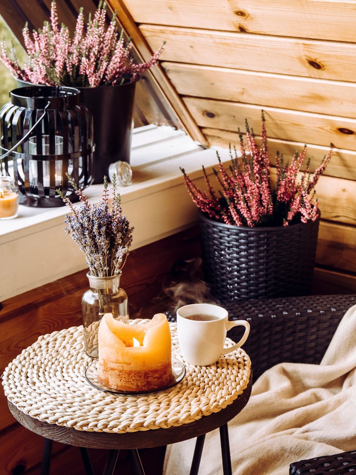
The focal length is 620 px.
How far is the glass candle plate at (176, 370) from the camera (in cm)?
112.9
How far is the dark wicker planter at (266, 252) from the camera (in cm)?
180.9
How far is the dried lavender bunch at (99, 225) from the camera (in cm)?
110.7
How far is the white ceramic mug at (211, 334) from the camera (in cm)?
115.5
